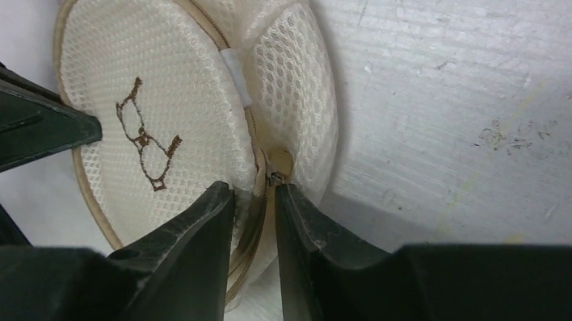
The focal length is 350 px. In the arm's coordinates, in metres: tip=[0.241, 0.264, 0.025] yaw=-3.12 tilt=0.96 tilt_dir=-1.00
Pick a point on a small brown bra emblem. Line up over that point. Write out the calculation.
Small brown bra emblem: at (143, 141)
Spot straight below the gripper: (253, 190)
Gap right in the image ≈ -0.074 m
Gap up in the image ≈ 0.018 m
Image right, in the arm's axes = (cos(yaw), sin(yaw)) = (cos(-3.12), sin(-3.12)) = (-1.000, -0.022)
Image up, in the arm's axes = (-sin(yaw), cos(yaw)) = (0.022, -1.000)
Move = gap right × image right + gap up × image up = -0.074 × (-1.000, -0.022) + 0.018 × (0.022, -1.000) = (0.074, -0.016) m
Goal = tip + move = (0.241, 0.264) + (0.074, -0.016) = (0.315, 0.248) m
Distance to move = √(0.074² + (-0.016)²) = 0.076 m
Lined up already (within 0.02 m)? 0.076 ≥ 0.02, so no
